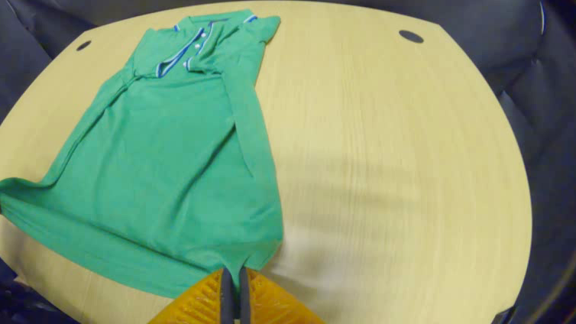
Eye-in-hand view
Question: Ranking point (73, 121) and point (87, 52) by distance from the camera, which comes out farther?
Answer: I think point (87, 52).

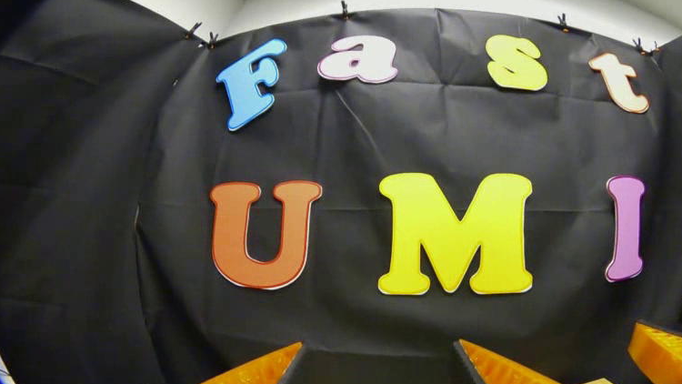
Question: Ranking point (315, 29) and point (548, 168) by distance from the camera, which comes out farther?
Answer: I think point (315, 29).

